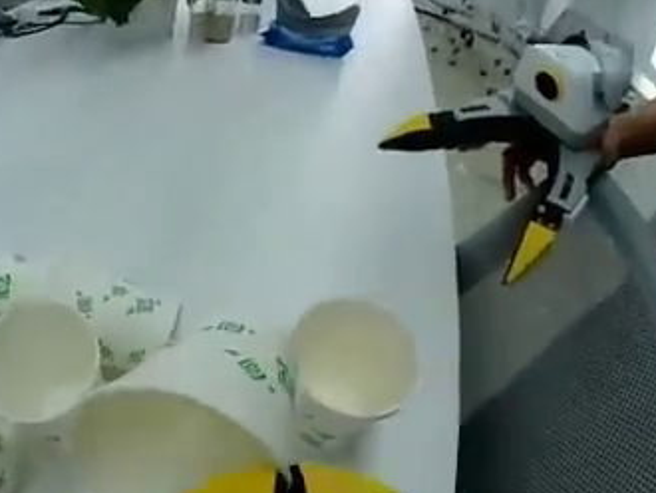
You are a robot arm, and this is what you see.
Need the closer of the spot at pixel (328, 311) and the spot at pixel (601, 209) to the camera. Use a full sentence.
Between the spot at pixel (601, 209) and the spot at pixel (328, 311), the nearer to the camera turns out to be the spot at pixel (328, 311).
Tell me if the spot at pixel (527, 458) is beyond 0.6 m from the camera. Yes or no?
no
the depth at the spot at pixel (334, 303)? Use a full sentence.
The distance from the camera to the spot at pixel (334, 303) is 0.232 m.
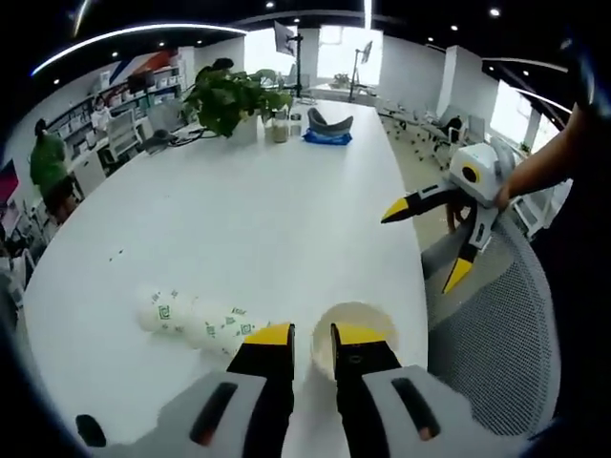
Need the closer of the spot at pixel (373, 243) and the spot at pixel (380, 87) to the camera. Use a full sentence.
Between the spot at pixel (380, 87) and the spot at pixel (373, 243), the nearer to the camera turns out to be the spot at pixel (373, 243).
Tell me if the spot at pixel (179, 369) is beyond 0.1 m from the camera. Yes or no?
yes
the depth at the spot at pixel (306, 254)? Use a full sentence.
The distance from the camera to the spot at pixel (306, 254) is 0.333 m.
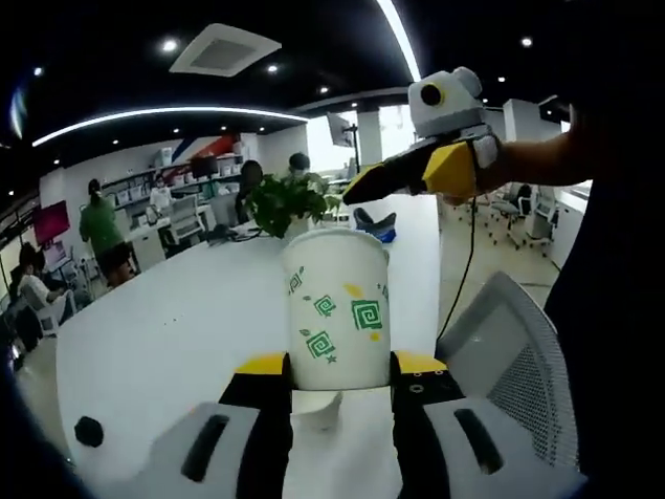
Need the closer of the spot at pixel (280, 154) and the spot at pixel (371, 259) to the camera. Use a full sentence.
Between the spot at pixel (371, 259) and the spot at pixel (280, 154), the nearer to the camera turns out to be the spot at pixel (371, 259).
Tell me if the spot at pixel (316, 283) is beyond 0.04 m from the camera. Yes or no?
yes
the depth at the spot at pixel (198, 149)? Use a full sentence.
The distance from the camera to the spot at pixel (198, 149) is 4.762 m.
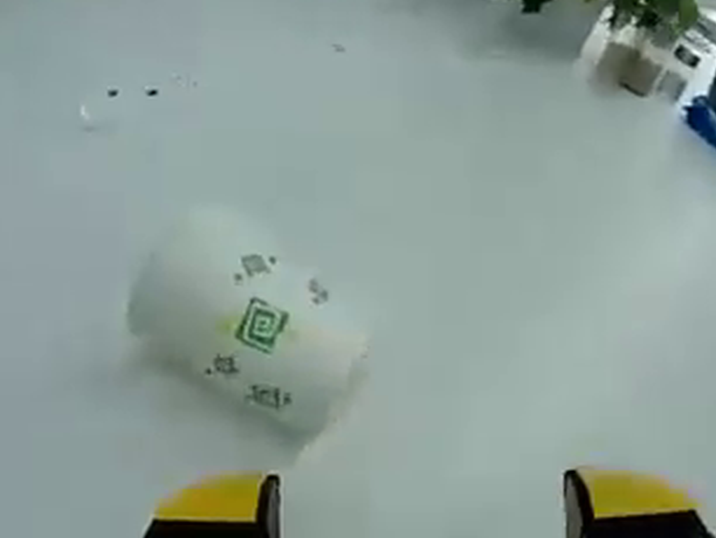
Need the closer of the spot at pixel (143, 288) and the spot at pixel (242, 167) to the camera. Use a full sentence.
Between the spot at pixel (242, 167) and the spot at pixel (143, 288), the nearer to the camera turns out to be the spot at pixel (143, 288).
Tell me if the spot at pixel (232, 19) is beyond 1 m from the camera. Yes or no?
no
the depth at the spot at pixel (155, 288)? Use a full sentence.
The distance from the camera to the spot at pixel (155, 288) is 0.172 m.
